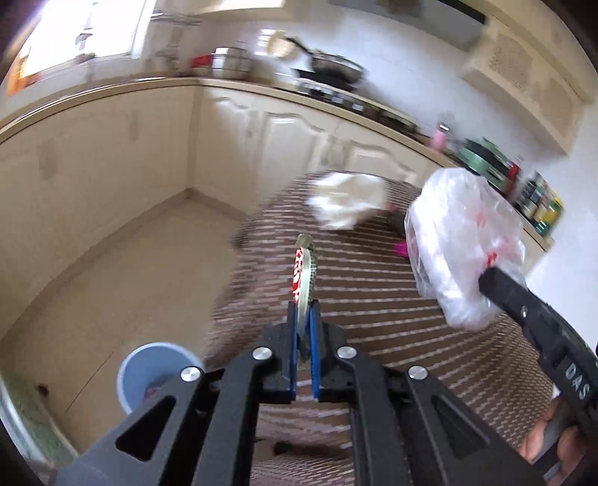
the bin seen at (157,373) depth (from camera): 0.52 meters
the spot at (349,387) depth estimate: 0.07 meters
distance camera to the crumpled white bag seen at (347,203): 0.23 meters
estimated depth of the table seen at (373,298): 0.19 meters
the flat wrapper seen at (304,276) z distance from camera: 0.11 meters
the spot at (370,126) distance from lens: 0.79 meters
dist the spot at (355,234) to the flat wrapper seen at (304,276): 0.16 meters
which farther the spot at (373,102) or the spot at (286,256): the spot at (373,102)
